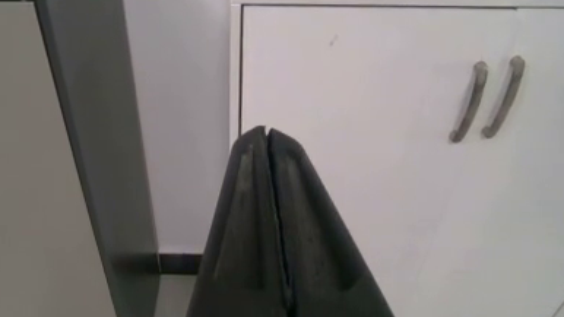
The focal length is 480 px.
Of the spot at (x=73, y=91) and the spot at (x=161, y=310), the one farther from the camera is the spot at (x=161, y=310).
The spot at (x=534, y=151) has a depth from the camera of 20.2 in.
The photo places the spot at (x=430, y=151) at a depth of 19.8 in.
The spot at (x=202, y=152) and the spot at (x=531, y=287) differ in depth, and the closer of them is the spot at (x=531, y=287).
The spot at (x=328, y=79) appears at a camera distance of 17.3 in.
